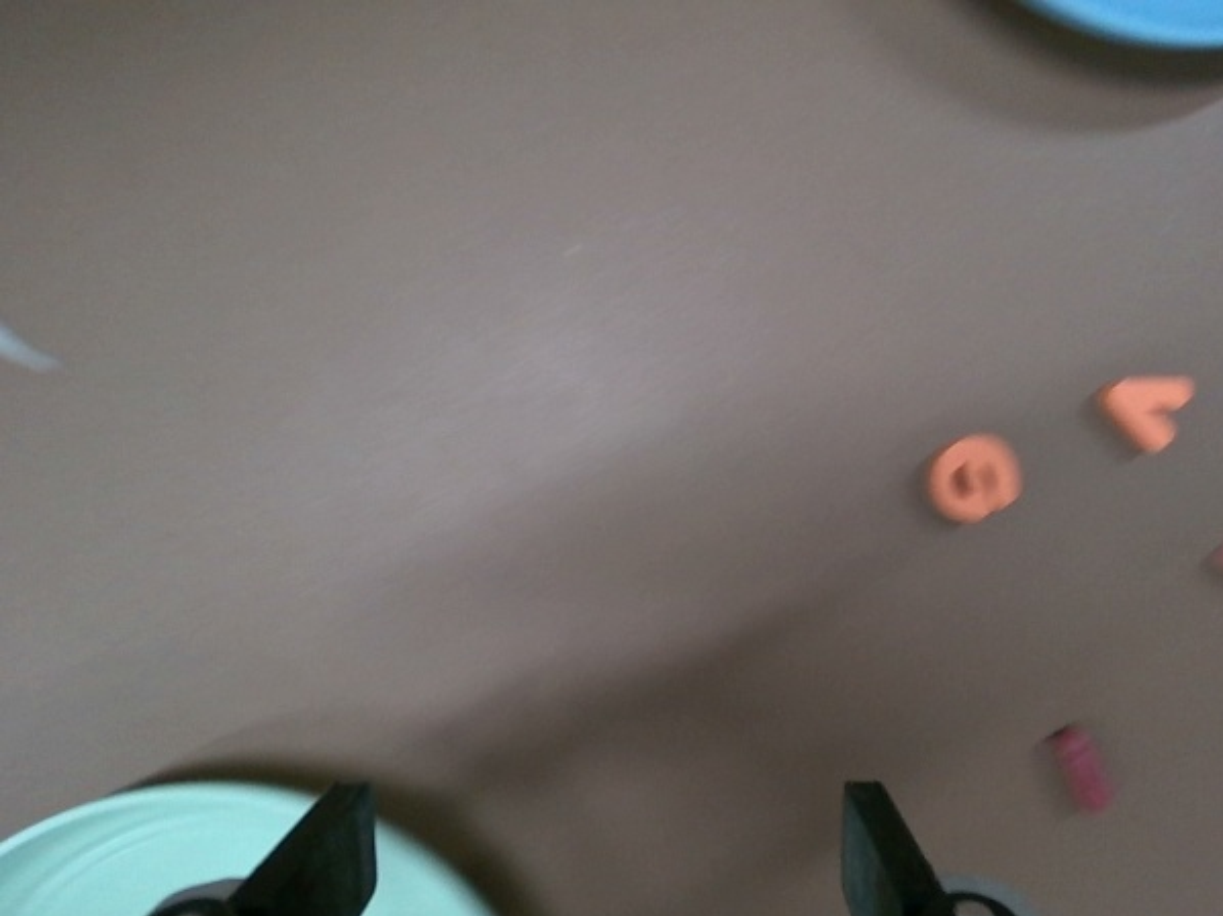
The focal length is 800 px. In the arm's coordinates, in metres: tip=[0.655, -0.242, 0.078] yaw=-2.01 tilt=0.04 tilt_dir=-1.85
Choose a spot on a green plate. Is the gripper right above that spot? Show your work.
Green plate: pixel (88, 869)
Where the gripper would land: (617, 676)
Gap right in the image ≈ -0.156 m
Gap up in the image ≈ -0.049 m
Image right, in the arm's axes = (cos(yaw), sin(yaw)) = (cos(-2.01), sin(-2.01)) = (-0.425, -0.905)
Image up, in the arm's axes = (-sin(yaw), cos(yaw)) = (0.905, -0.425)
Move = gap right × image right + gap up × image up = -0.156 × (-0.425, -0.905) + (-0.049) × (0.905, -0.425) = (0.022, 0.162) m
Target = tip + move = (0.655, -0.242) + (0.022, 0.162) = (0.677, -0.080) m
Length of the move = √(0.022² + 0.162²) = 0.163 m
Lined up (within 0.02 m)? 0.163 ≥ 0.02, so no
